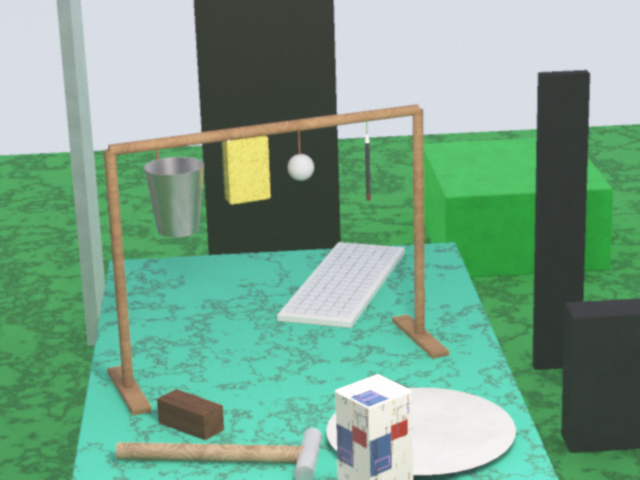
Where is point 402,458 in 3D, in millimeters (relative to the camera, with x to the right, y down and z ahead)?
(102, 270, 1893)

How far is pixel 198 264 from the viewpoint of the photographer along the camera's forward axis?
2.85 metres

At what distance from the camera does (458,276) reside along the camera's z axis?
9.033ft

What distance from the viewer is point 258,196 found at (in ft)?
7.59

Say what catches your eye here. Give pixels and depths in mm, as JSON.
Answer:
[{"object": "cup", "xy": [175, 194], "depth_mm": 2182}, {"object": "keyboard", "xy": [342, 285], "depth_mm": 2686}]

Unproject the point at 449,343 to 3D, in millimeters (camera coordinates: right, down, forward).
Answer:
(209, 167, 2479)

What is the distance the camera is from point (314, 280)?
2711mm

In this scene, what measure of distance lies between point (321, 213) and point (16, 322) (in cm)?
124.1

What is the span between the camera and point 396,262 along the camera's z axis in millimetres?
2810

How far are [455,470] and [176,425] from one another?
0.42m

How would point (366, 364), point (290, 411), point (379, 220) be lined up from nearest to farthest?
point (290, 411) < point (366, 364) < point (379, 220)

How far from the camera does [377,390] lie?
1877mm

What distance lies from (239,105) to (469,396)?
77.20 inches

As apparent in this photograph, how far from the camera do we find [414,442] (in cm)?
215.5

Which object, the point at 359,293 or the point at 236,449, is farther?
the point at 359,293

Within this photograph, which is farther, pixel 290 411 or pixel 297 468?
pixel 290 411

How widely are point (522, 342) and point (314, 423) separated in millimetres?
2478

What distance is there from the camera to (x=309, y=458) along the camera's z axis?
207.5 cm
